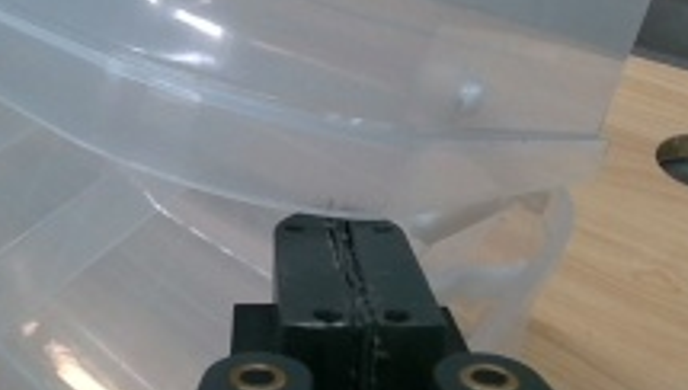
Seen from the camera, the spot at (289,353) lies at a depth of 3.2in.
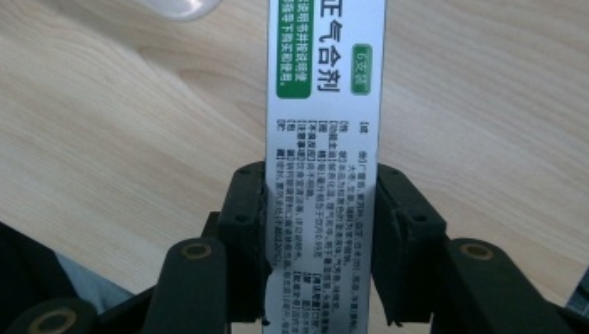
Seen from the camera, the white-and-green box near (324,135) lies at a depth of 3.6in.
